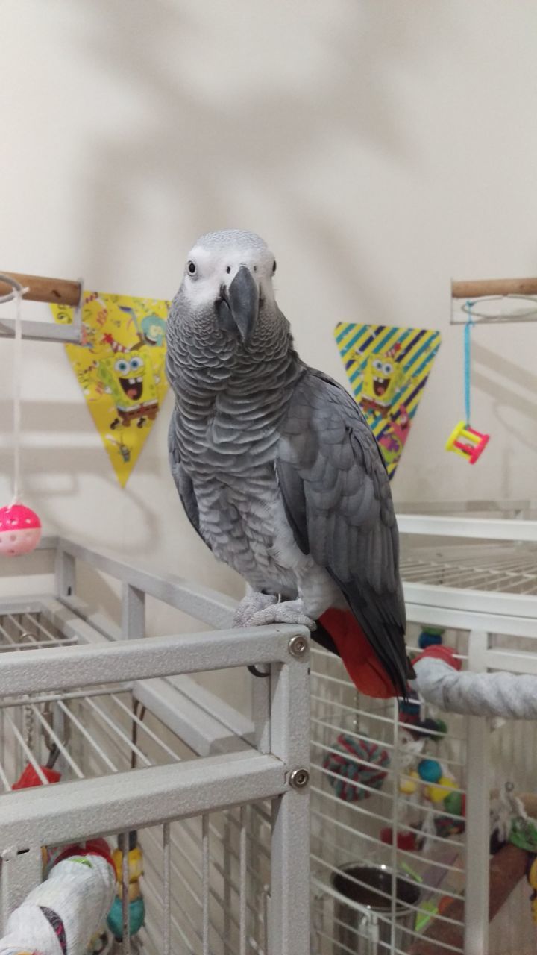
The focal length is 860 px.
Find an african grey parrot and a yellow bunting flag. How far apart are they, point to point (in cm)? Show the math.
African grey parrot: at (281, 466), depth ≈ 55.6 cm
Yellow bunting flag: at (119, 368), depth ≈ 92.5 cm
Offset across the image ≈ 20.1 cm
Depth offset = 92.5 − 55.6 = 36.9 cm
Distance = √(offset across the image² + depth offset²) = √(20.1² + 36.9²) = 42.0 cm
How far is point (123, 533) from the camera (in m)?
0.94
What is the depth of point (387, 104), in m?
1.14
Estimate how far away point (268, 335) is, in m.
0.54
